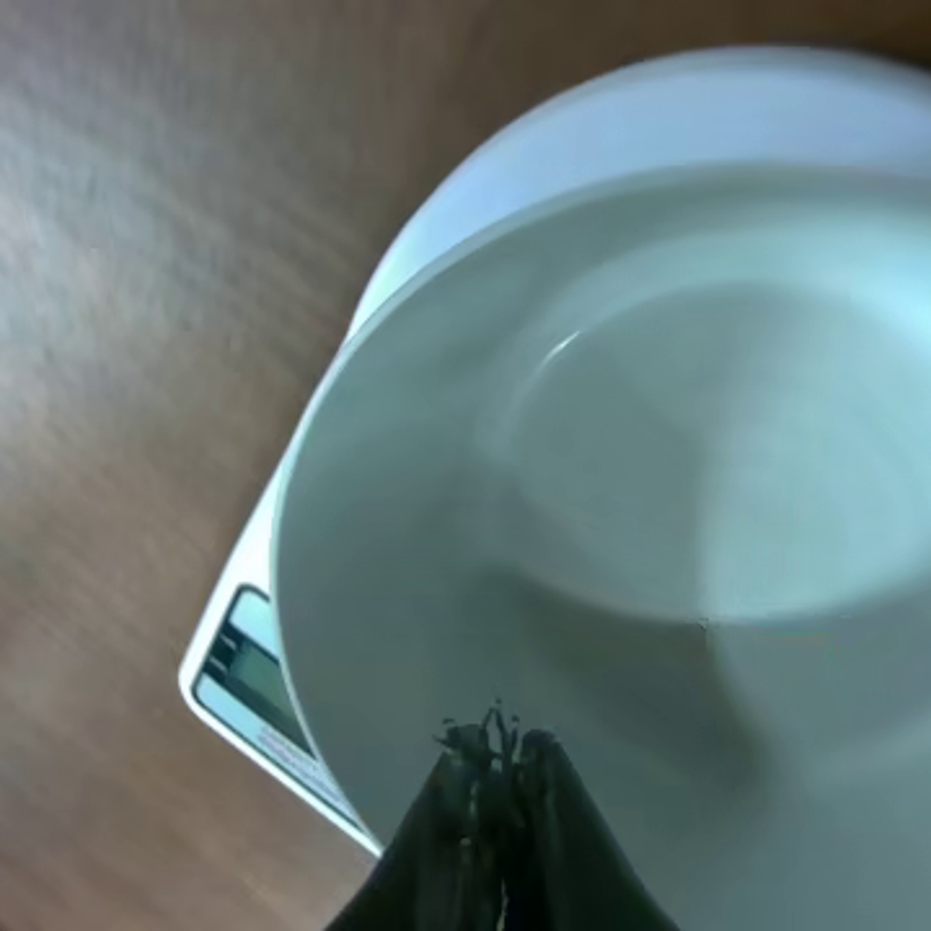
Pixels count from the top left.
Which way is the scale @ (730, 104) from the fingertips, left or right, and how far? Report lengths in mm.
Right 31 mm
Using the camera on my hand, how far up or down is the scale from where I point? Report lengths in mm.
Up 68 mm
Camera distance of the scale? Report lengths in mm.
Around 120 mm
